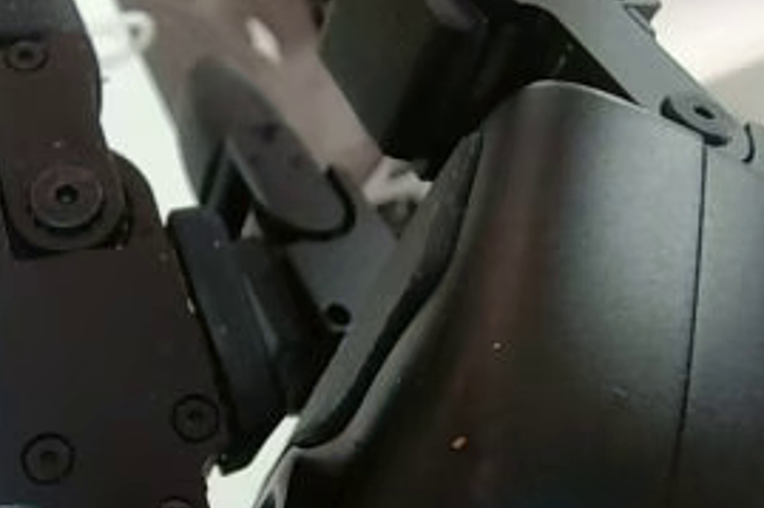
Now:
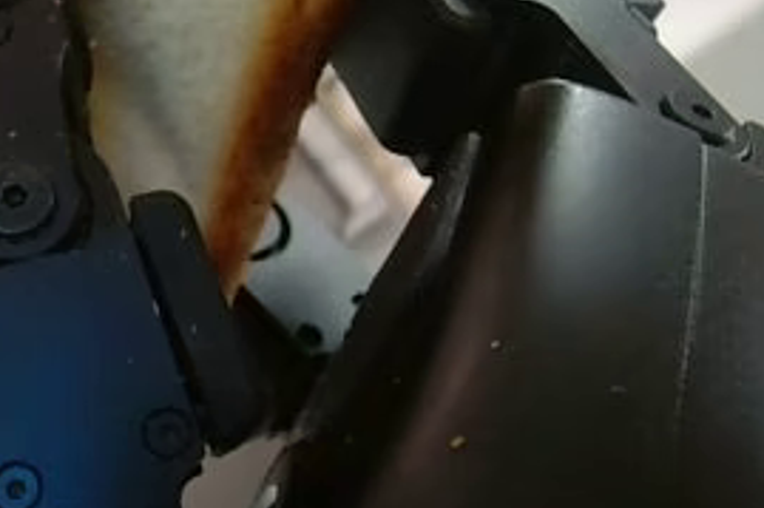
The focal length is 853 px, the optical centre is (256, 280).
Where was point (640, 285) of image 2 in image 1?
on the gripper
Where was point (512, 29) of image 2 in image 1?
on the gripper
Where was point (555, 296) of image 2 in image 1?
on the gripper
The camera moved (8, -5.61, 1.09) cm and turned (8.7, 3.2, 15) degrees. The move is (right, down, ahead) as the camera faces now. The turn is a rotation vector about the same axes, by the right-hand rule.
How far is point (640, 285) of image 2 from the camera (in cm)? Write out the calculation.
Same point in image 1: it moves with the camera, so can't triangulate
Estimated depth ≈ 6.6 cm
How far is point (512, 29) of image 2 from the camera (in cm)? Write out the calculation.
Same point in image 1: it moves with the camera, so can't triangulate
Estimated depth ≈ 9.4 cm
